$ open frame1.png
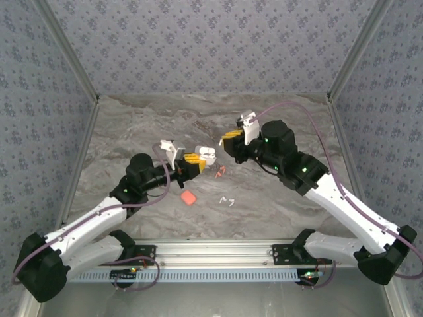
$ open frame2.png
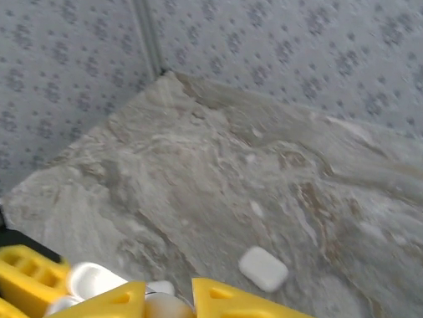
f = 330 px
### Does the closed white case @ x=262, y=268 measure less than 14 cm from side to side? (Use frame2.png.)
yes

